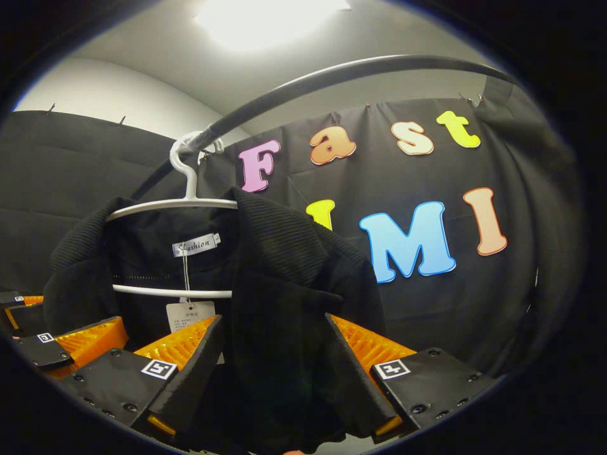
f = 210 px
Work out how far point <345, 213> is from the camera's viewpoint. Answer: around 0.778 m
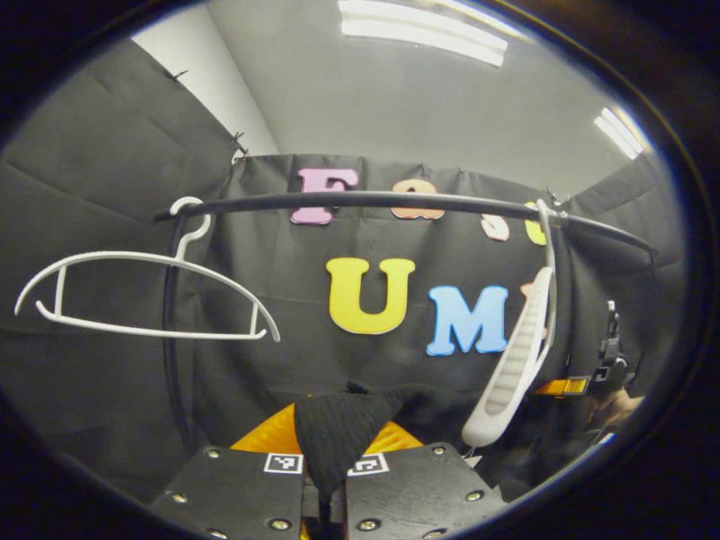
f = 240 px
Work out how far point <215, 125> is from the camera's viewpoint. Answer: around 0.846 m
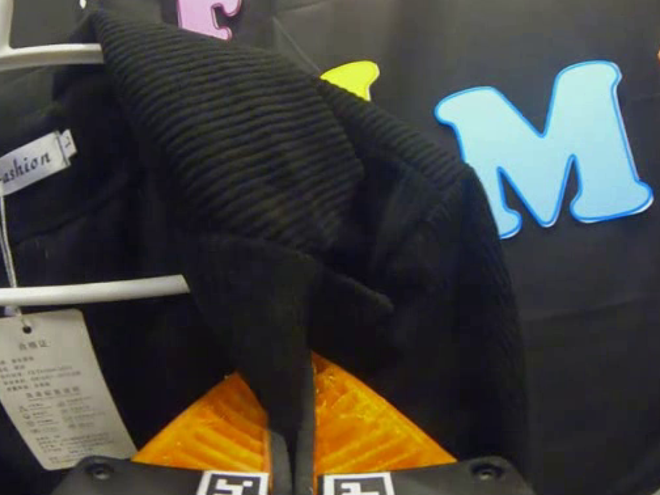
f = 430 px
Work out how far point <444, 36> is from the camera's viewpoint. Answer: around 0.636 m
